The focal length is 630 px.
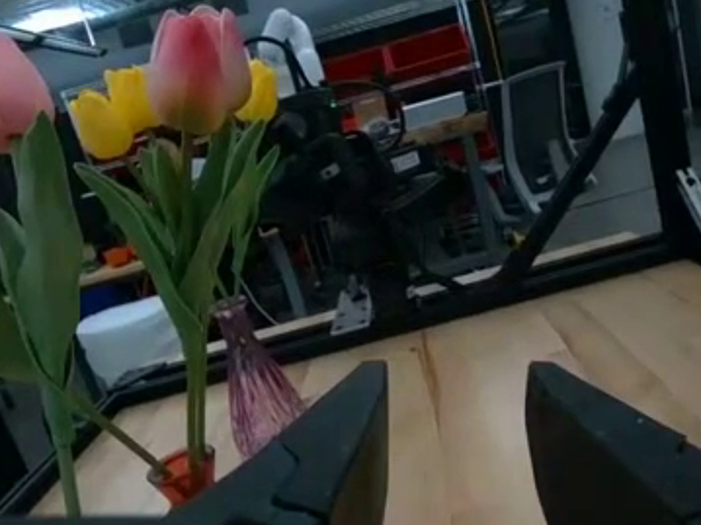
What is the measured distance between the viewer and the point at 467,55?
178.16 inches

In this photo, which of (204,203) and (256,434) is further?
(256,434)

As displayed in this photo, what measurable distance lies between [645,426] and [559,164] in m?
3.422

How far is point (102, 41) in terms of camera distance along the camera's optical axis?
515.1 centimetres

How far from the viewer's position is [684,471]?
63mm

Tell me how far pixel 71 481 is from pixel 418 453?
0.317 metres

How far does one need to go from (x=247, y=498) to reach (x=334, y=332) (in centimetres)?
73.4

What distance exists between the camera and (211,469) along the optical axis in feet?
1.182

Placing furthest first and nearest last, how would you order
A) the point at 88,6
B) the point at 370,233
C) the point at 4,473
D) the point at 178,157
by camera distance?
the point at 88,6 → the point at 4,473 → the point at 370,233 → the point at 178,157

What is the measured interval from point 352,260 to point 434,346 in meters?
0.148

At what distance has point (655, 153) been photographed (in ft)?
2.357

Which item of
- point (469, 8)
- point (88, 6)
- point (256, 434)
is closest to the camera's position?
point (256, 434)

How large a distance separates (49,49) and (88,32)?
1.044 feet

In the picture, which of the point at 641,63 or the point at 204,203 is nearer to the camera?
the point at 204,203

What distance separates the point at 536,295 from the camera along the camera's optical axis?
29.92 inches

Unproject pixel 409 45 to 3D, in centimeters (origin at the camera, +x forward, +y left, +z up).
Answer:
(455.7, -42.9, 154.7)

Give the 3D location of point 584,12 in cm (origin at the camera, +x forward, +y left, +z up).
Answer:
(486.5, -184.5, 196.4)

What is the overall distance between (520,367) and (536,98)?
2842 millimetres

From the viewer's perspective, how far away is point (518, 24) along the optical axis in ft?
15.983

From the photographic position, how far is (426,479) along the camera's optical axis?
18.12 inches

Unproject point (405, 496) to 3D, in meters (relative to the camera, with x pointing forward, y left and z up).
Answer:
(0.447, -0.040, -0.169)

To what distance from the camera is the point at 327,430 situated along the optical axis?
77 mm

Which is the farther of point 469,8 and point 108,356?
point 469,8
